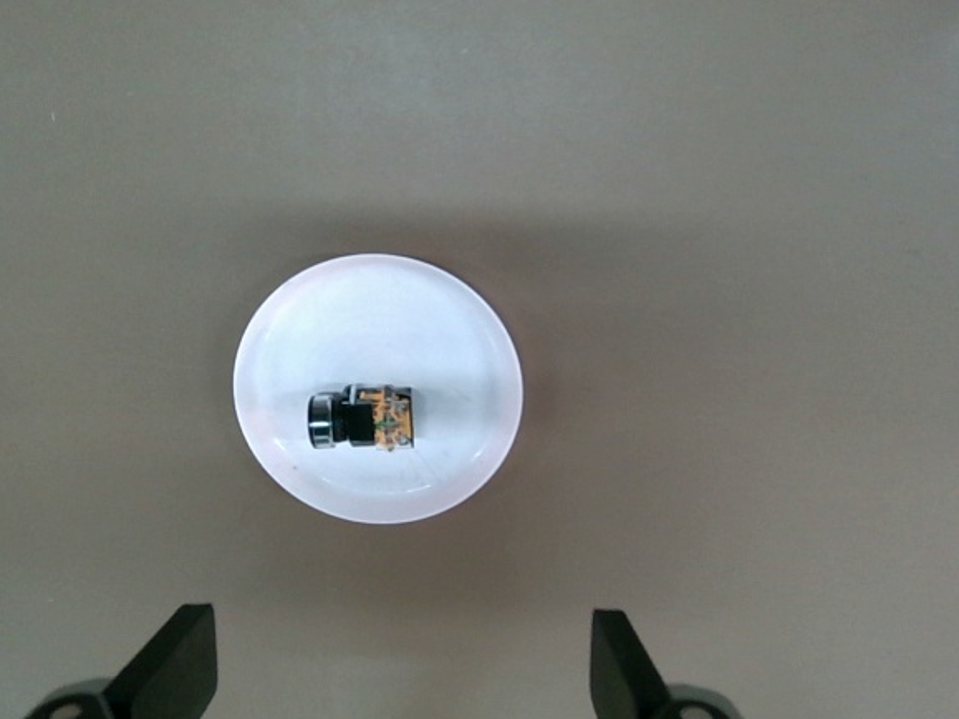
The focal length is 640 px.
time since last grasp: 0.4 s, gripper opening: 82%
What three-part shift, in the hand's frame, reaches the plate at x=448, y=340? Right 1.1 cm / up 6.3 cm / forward 26.2 cm
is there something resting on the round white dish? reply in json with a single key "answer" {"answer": "yes"}
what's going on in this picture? a black and orange switch-like part is lying on a round white plate on a plain grey-brown surface, with two dark gripper fingers at the bottom edge.
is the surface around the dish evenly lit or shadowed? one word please shadowed
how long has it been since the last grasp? 0.4 s
Which way is the switch at x=363, y=419 from the gripper, left or right? Left
tcp to the switch at x=363, y=419 along the approach axis, how far 24.4 cm
